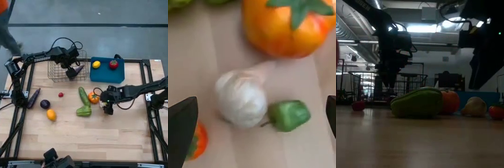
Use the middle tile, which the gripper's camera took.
Tell me the width of the white garlic at [240, 99] in the real world. Answer in centimeters. Tell me briefly.
=> Just about 4.0 centimetres.
Guess how far the white garlic at [240, 99] is from the lens. Answer in centimeters. Tell me briefly.
=> About 13.6 centimetres.
